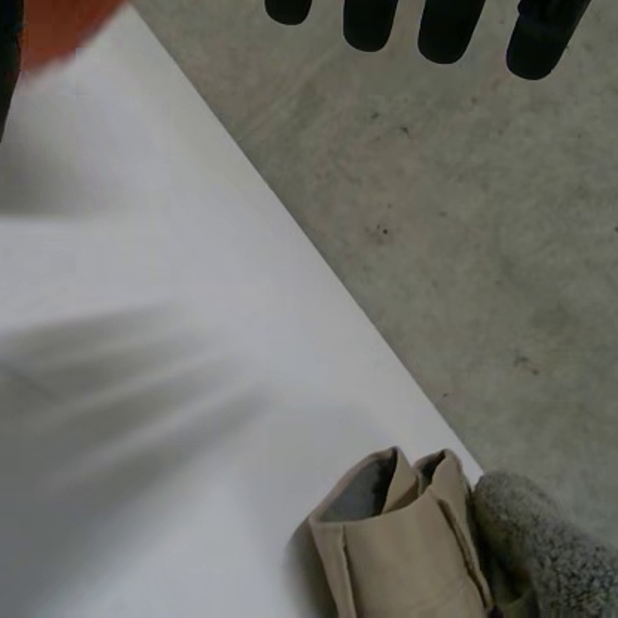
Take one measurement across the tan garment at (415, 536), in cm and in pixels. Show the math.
Physical span ≈ 6.8 cm
Opposite edges: (322, 555), (469, 526)
Span in the image = √((469 - 322)² + (555 - 526)²) = 150 px
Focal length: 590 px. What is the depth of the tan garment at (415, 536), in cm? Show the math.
Depth = focal length × physical span / span in the image = 590 × 6.8 / 150 = 26.7 cm
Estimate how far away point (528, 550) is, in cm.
25.1
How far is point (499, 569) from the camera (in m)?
0.276
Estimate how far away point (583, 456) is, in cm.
60.1
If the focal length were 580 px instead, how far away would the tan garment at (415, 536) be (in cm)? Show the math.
Depth = focal length × physical span / span in the image = 580 × 6.8 / 150 = 26.3 cm
